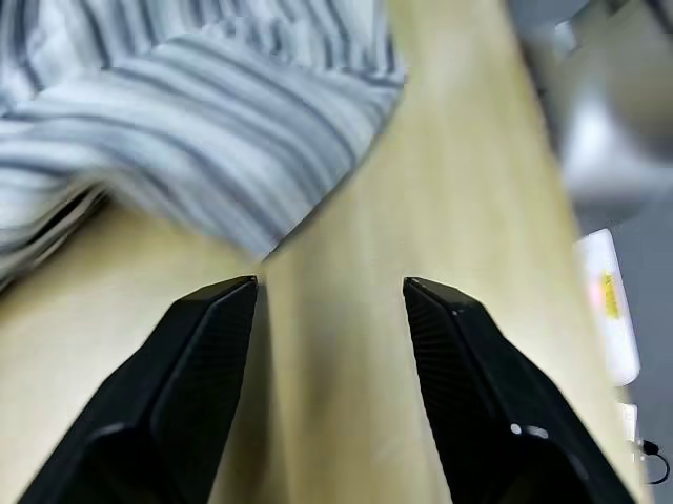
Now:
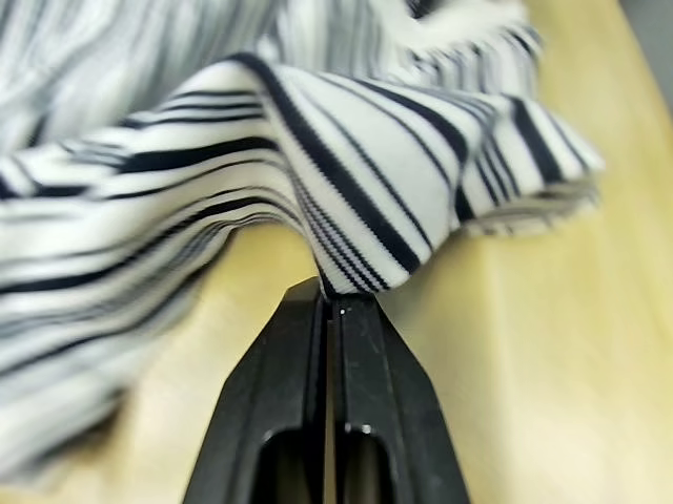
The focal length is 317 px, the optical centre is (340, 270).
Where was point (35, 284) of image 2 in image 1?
out of view
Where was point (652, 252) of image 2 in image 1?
[489, 155]
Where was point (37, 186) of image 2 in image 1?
out of view
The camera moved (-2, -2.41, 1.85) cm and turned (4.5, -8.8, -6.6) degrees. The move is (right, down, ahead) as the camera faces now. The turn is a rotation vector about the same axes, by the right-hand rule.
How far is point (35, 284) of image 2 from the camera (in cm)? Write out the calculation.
In image 1: out of view, so can't triangulate
Estimated depth ≈ 7.8 cm
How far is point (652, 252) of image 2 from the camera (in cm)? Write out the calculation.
In image 1: (489, 155)
Lens distortion: small
Without the rotation = (489, 155) rotated by (-4.5, 8.8, 6.6) degrees = (561, 195)
Parallax in x = 561 - 652 = -91 px
Pixels from centre = 561 - 340 = 221 px
Depth = (focal length * move right - pixels from centre * move ahead) / parallax = (317 * (-2) - 221 * 1.85) / (-91) = (-634 - 408.85) / (-91) = -1042.85 / (-91) = 11.5 cm
